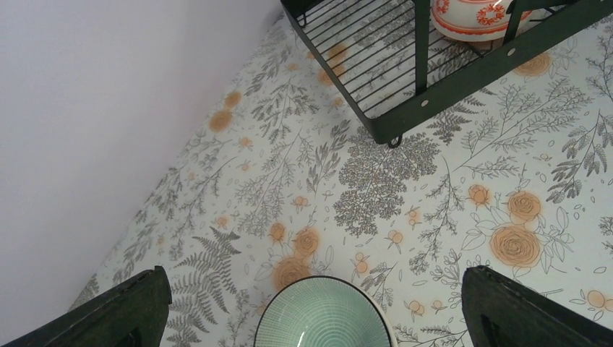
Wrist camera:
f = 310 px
**Should a planner that only sees the left half of the picture be able to grasp the dish rack @ x=403, y=71?
[A] yes
[B] no**
B

**If someone blew on the dish rack @ x=403, y=71 from the side facing away from the middle of the photo, which way would it drift in the image, right or left?
[A] left
[B] right**
A

